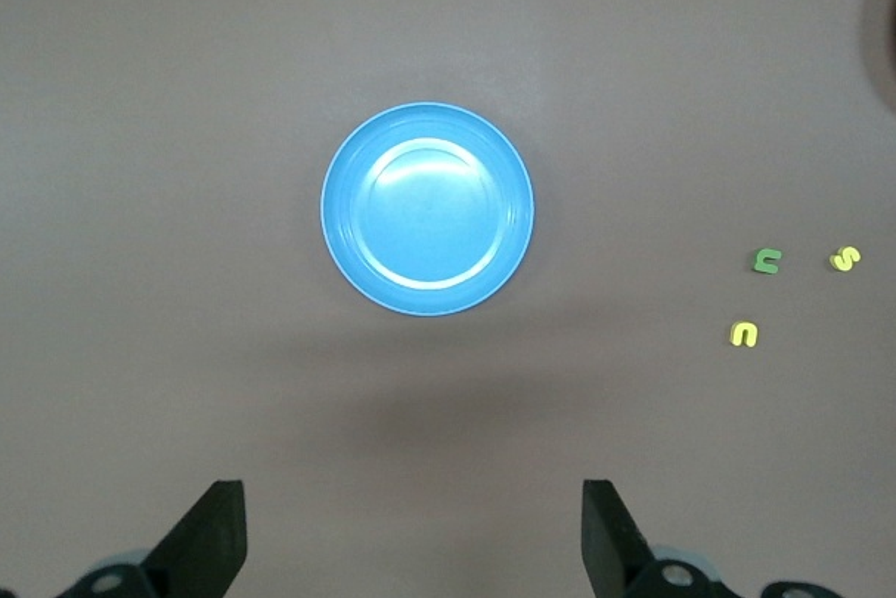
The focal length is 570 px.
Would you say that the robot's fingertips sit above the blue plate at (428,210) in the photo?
No.

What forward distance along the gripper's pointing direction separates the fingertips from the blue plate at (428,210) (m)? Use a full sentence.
Projected onto the approach axis, the distance from the fingertips to the blue plate at (428,210) comes to 0.393 metres.

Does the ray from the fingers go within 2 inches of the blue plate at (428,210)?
No.

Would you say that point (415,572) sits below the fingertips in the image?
Yes.

